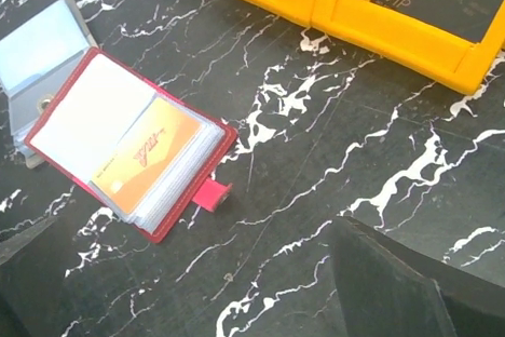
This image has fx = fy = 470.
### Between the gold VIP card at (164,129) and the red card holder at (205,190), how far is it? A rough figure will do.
6 cm

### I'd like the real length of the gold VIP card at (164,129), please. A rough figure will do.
9 cm

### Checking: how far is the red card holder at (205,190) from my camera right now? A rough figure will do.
35 cm

